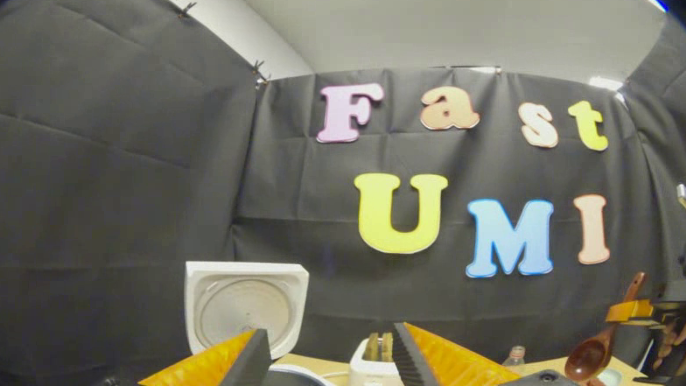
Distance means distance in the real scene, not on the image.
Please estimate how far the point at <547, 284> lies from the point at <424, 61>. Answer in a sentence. I get 3.05 meters.
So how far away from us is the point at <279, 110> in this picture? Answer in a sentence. That's 1.41 meters.
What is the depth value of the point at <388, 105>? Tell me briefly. Approximately 1.22 meters.
